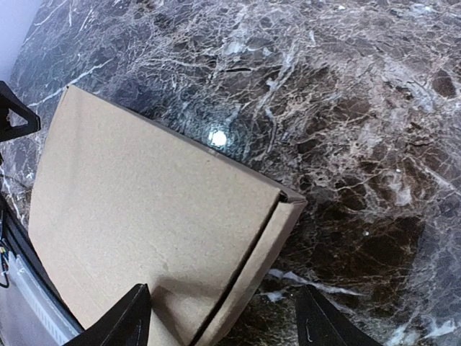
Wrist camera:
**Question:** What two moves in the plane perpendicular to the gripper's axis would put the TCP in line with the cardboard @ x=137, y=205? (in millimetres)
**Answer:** The gripper should go 39 mm left and 30 mm up.

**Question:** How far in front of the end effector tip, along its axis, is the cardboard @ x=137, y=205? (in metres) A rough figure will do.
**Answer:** 0.03 m ahead.

